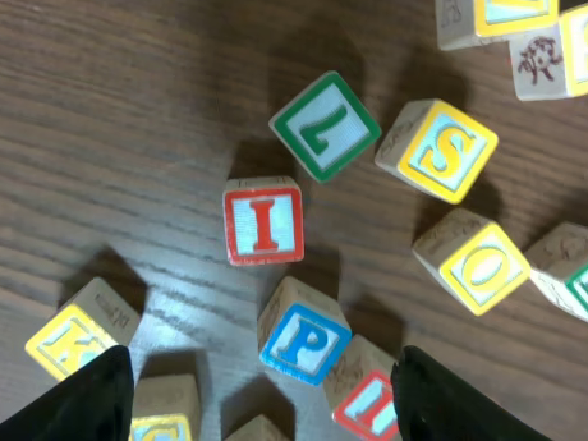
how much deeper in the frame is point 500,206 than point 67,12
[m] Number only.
0.041
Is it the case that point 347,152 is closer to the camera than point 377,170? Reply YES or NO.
YES.
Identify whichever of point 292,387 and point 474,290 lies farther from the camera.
point 292,387
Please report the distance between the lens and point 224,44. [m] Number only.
0.171
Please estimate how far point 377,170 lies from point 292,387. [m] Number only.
0.116
